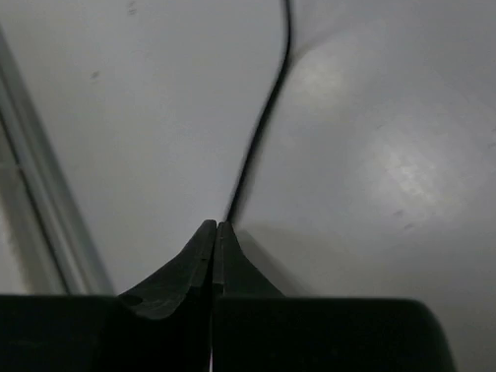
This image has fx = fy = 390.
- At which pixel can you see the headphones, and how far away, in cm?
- I don't see the headphones anywhere in the frame.
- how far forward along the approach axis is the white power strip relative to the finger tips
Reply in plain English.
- This photo doesn't show any white power strip.
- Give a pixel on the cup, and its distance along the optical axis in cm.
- I can't tell, because I don't see any cup.
